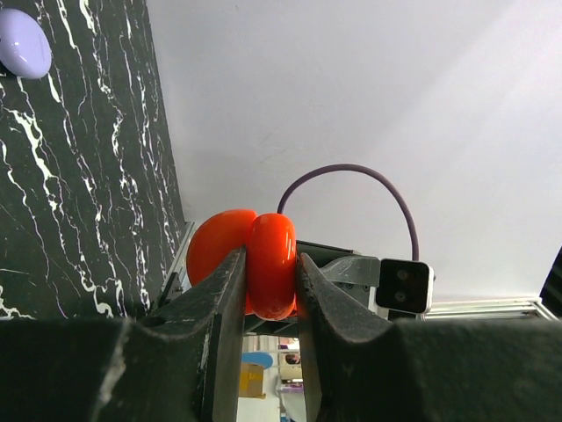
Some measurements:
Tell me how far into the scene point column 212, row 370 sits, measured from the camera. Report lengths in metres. 0.069 m
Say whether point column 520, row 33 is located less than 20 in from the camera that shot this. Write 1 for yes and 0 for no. 0
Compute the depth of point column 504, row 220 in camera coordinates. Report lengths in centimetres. 82.1 cm
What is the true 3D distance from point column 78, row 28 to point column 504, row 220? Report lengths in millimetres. 917 mm
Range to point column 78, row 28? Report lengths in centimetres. 36.9 cm
